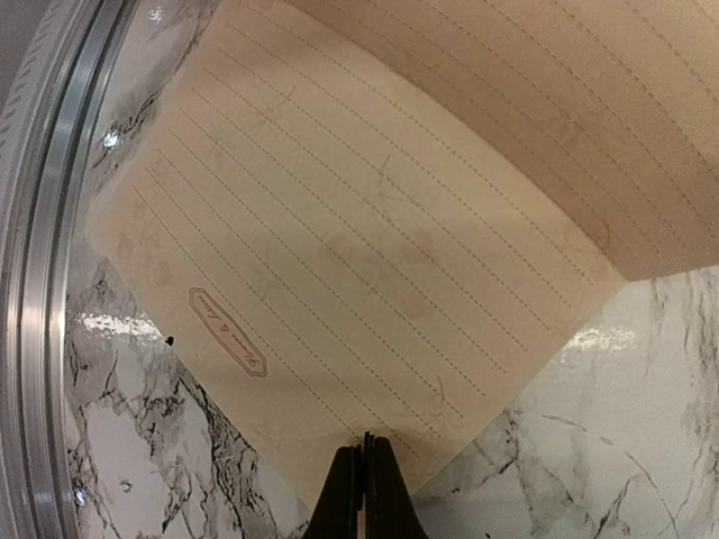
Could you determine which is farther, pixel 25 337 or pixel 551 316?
pixel 25 337

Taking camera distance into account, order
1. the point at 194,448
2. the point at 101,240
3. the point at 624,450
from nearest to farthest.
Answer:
the point at 624,450 → the point at 194,448 → the point at 101,240

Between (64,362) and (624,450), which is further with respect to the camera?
(64,362)

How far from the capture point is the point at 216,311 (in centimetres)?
11.3

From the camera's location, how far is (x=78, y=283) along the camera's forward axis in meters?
0.129

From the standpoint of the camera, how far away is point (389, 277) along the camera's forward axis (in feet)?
0.338

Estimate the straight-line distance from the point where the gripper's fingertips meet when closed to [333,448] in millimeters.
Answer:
8

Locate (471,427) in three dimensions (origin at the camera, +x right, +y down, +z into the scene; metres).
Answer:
(0.032, 0.042, 0.092)

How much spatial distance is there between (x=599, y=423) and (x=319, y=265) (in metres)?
0.091

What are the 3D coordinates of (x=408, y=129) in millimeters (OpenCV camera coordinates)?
(17, -41, 109)

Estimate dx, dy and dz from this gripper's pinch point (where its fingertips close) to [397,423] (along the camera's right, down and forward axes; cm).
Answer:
(1.1, -1.0, 0.3)

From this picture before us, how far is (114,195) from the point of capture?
0.131 m

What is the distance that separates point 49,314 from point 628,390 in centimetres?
21.3

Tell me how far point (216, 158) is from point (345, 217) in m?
0.051

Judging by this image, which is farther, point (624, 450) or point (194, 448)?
point (194, 448)

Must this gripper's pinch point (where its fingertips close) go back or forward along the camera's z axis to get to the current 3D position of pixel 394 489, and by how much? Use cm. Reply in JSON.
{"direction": "back", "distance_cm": 2.4}

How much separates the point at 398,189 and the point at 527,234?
38 mm

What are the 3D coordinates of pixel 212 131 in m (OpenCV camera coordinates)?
(-0.048, -0.047, 0.124)

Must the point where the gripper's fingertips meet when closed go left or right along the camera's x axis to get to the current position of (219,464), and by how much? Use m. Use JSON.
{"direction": "left", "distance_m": 0.042}

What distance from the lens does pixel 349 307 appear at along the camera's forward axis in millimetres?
104

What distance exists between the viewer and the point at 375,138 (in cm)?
11.0

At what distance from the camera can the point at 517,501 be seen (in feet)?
0.282

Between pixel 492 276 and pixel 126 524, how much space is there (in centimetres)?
15.7

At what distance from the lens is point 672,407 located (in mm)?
80

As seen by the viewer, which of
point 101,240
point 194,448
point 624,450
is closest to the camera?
point 624,450

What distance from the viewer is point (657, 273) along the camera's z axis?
8.2 cm
